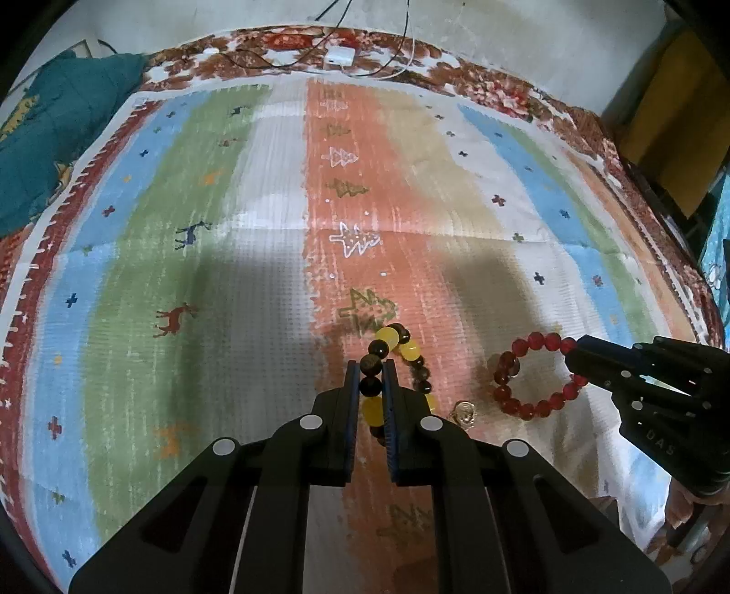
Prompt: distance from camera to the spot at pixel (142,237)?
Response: 0.190m

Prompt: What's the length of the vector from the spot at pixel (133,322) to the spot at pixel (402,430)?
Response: 0.203m

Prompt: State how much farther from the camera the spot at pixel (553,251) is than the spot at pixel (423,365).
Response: 0.105m

